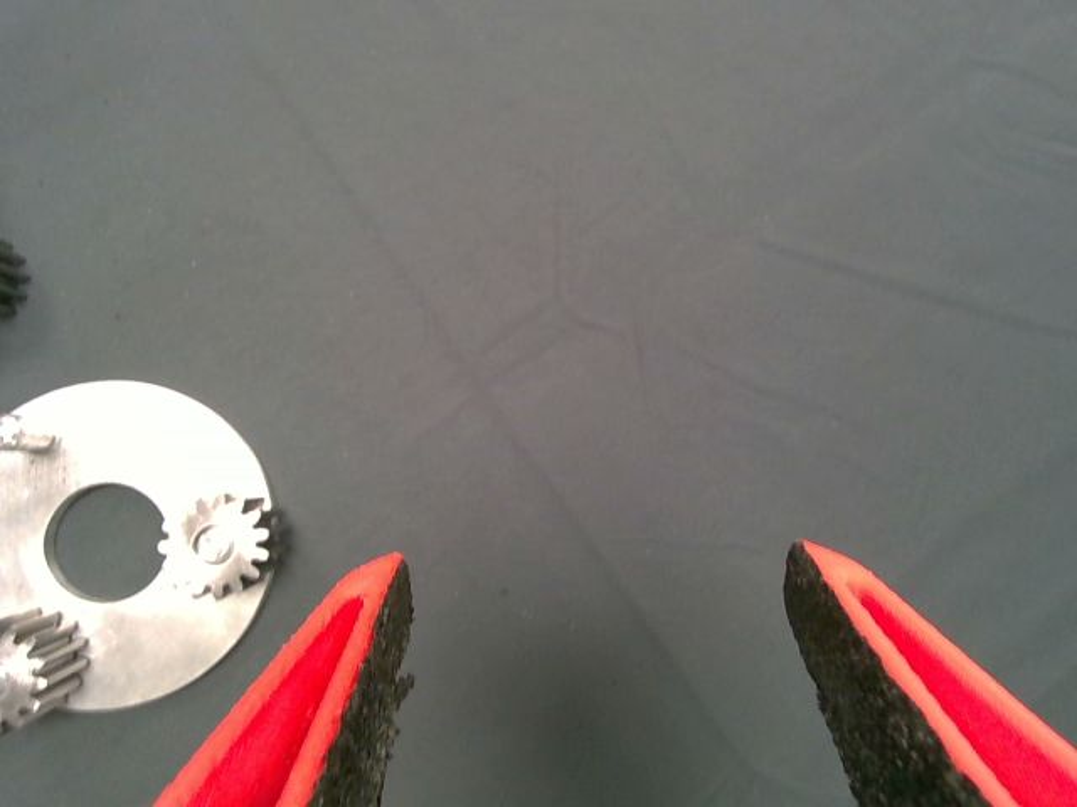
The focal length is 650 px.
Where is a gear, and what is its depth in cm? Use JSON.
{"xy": [211, 550], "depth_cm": 25.3}
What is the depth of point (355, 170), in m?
0.31
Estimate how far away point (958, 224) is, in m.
0.34
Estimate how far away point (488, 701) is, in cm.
29.2
